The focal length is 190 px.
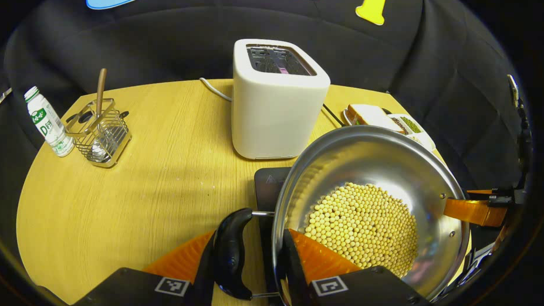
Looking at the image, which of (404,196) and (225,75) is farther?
(225,75)

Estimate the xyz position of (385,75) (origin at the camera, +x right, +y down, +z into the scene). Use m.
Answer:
(0.552, -0.408, 0.707)

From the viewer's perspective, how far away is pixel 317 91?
0.21 metres

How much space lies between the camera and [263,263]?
19.9 centimetres

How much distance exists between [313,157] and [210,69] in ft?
1.82

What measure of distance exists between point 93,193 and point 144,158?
132 mm

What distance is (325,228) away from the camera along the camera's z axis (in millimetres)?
188

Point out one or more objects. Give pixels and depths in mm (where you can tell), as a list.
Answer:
- bottle (45, 122)
- steel pot (368, 163): 233 mm
- wire utensil basket (101, 133)
- wooden table (122, 200): 223 mm
- white toaster (278, 106): 225 mm

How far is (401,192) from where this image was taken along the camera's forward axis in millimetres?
234

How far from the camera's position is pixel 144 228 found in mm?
205

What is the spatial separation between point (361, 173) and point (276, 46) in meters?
0.29

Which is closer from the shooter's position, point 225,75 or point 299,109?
point 299,109

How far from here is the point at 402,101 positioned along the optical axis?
2.680ft

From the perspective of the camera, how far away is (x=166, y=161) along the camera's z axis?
291 mm

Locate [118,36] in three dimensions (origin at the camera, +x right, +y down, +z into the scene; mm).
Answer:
(-463, -427, 323)

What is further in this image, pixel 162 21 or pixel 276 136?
pixel 162 21

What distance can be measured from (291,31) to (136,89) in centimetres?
53.8

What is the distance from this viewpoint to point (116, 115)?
0.25m
